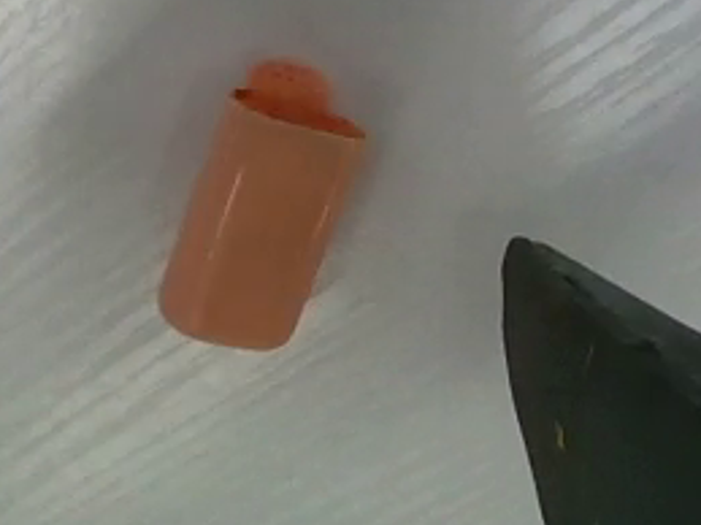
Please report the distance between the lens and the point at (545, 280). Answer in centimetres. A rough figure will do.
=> 14 centimetres.
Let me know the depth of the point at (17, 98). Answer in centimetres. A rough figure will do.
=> 17 centimetres.
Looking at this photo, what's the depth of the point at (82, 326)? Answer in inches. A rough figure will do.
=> 8 inches.
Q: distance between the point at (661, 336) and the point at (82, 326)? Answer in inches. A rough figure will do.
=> 4 inches.
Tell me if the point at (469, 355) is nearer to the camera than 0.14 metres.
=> No.
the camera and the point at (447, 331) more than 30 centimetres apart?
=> No.
